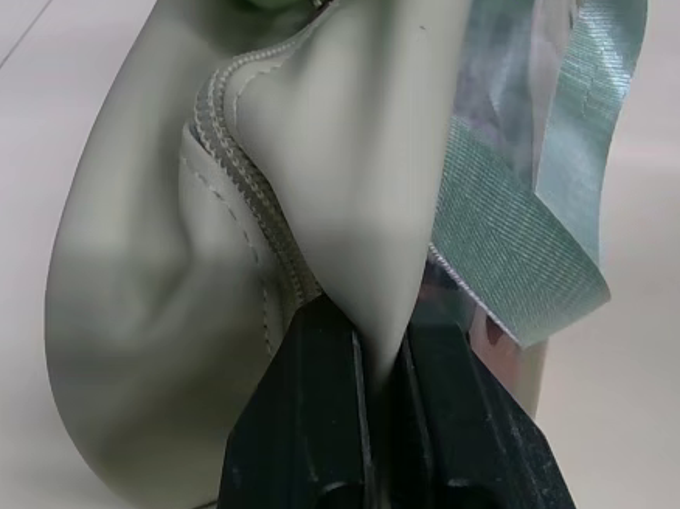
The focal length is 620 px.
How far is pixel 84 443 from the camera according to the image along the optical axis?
4.17 inches

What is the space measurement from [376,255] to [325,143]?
0.058ft

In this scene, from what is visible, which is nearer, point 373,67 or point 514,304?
point 373,67

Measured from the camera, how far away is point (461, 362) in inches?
2.90

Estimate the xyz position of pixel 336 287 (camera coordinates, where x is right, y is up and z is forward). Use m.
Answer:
(-0.001, -0.004, 0.078)

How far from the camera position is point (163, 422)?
0.336ft

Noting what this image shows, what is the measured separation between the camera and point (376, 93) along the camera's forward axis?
8.4cm

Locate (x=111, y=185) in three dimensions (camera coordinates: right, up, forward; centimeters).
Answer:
(-3.6, 1.1, 9.6)

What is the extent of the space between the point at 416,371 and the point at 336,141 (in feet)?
0.105

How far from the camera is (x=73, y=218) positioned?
9.6 cm

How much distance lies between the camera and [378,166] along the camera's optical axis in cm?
7.8

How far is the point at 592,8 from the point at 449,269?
0.114 metres

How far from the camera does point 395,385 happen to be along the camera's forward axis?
7.6 centimetres

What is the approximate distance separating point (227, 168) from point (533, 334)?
0.247 ft

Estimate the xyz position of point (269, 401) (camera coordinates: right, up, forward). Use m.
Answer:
(-0.008, -0.016, 0.065)

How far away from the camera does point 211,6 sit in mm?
113

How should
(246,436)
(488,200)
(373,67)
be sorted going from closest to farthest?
(246,436) → (373,67) → (488,200)

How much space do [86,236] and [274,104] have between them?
0.119 feet

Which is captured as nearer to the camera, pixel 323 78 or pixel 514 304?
pixel 323 78

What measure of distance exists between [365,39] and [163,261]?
4.5 cm

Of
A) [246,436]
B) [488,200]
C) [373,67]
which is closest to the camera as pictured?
[246,436]

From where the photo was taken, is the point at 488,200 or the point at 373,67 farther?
the point at 488,200

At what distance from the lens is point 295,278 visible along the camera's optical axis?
0.302 ft
